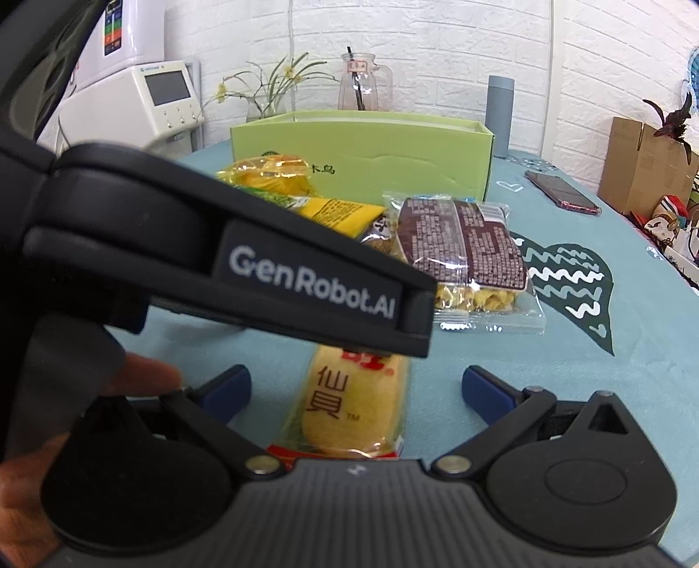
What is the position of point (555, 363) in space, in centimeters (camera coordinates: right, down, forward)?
(11.3, 4.2, 16.0)

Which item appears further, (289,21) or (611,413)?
(289,21)

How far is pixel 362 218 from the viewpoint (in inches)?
8.86

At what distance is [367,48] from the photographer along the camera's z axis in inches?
25.37

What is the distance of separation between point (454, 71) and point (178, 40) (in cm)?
80.2

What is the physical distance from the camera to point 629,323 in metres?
0.184

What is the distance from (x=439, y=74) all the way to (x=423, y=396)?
2.590ft

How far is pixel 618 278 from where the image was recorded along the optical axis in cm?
23.3

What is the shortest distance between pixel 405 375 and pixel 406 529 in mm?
100

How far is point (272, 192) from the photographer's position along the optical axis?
0.231m

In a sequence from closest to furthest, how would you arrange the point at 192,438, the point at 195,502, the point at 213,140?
the point at 195,502, the point at 192,438, the point at 213,140

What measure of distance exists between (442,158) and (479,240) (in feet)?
0.406

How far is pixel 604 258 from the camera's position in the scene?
0.263m

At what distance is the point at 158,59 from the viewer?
592 millimetres

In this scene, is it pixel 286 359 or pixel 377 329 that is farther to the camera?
pixel 286 359

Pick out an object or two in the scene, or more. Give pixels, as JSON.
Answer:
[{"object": "glass jug", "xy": [365, 83]}]

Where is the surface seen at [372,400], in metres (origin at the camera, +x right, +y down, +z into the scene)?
(0.005, 0.043, 0.121)

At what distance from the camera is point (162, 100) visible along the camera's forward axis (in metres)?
0.608
